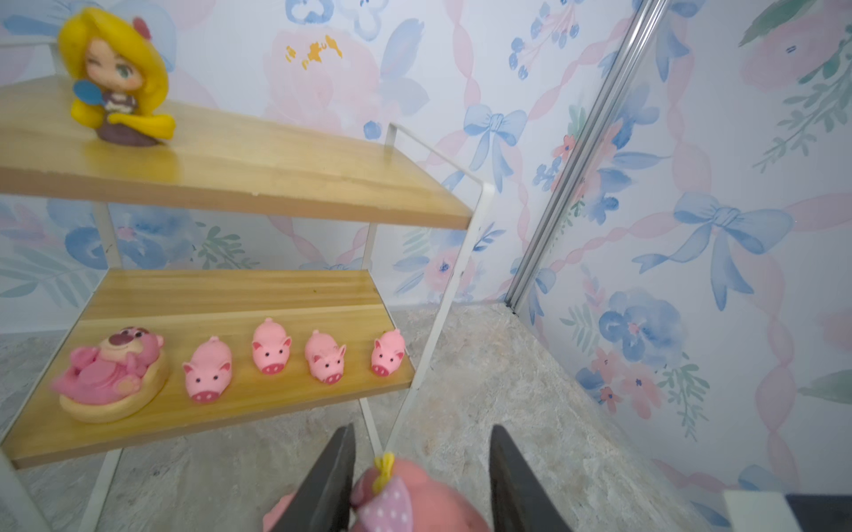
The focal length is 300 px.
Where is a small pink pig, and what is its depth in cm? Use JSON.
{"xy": [208, 368], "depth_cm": 23.4}
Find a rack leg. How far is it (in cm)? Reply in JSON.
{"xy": [99, 495], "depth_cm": 29.3}
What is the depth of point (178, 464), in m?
0.334
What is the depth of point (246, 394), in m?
0.252
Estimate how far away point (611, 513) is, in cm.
42.6
